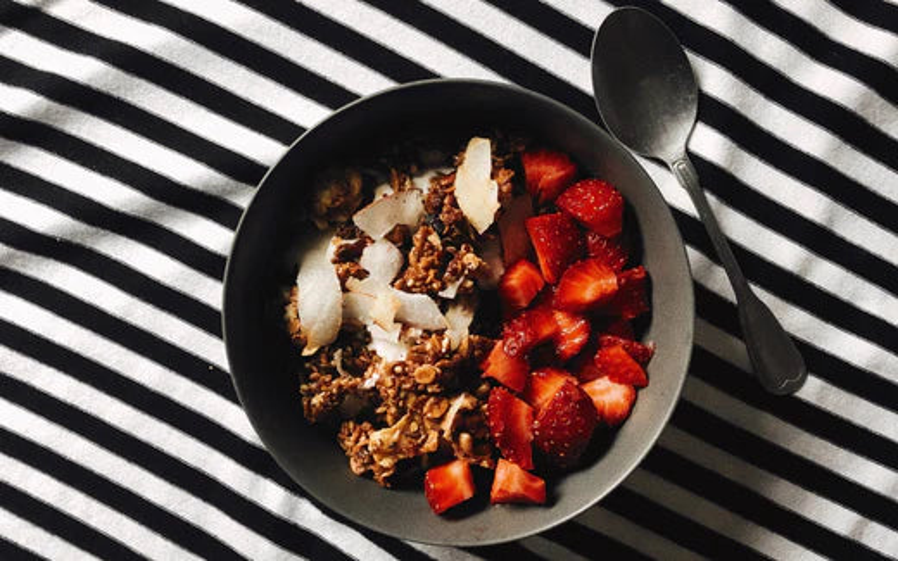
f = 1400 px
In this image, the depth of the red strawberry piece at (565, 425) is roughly 473 mm.
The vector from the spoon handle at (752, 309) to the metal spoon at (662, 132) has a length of 72 mm.
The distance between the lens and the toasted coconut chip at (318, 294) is 482 mm.
